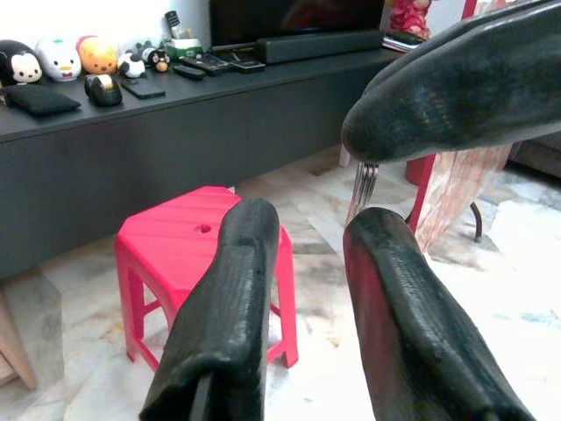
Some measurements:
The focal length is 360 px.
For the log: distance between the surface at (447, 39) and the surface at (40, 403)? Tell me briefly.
Estimated: 1084 mm.
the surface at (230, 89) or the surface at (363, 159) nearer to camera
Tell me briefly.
The surface at (363, 159).
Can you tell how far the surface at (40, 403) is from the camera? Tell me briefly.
Approximately 835 mm.
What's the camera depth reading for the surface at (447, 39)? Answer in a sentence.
Its depth is about 100 mm.
